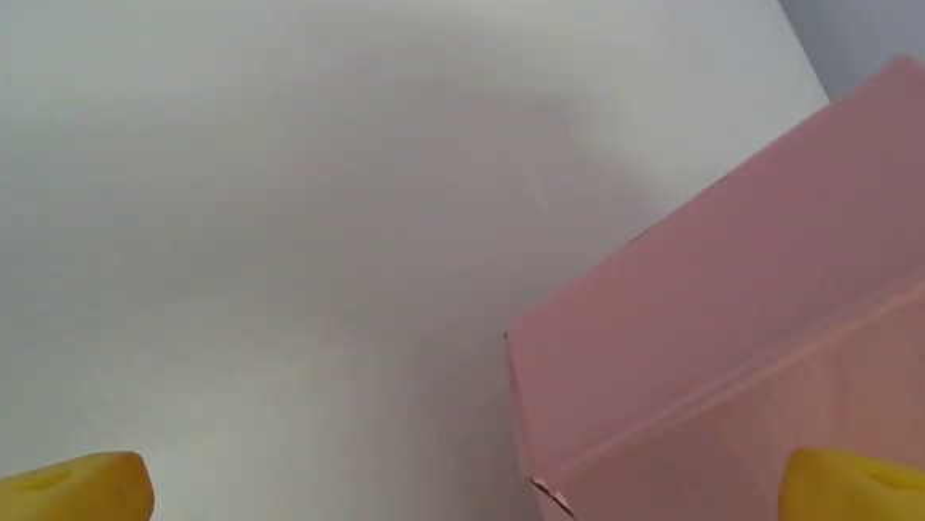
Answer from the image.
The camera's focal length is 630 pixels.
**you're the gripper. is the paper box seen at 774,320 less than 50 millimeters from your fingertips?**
Nope.

